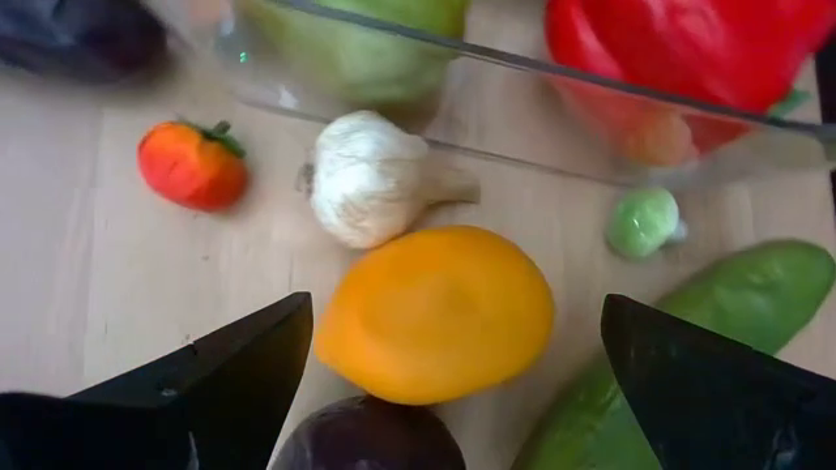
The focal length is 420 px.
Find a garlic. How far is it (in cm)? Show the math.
Location: (372, 176)
Edge pixels: (310, 202), (431, 149)
Size in pixels = sqrt((431 - 310)^2 + (202 - 149)^2) = 132 px
True size ≈ 4.3 cm
Depth = focal length * true size / size in pixels = 420 * 4.3 / 132 = 13.7 cm
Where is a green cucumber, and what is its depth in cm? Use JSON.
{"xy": [750, 298], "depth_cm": 14.5}
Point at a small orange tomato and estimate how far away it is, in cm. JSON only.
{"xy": [193, 162], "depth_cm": 13.8}
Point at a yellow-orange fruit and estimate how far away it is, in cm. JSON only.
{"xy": [438, 313], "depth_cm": 11.8}
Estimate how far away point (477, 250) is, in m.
0.12
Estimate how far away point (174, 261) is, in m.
0.16
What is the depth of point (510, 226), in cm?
17.7
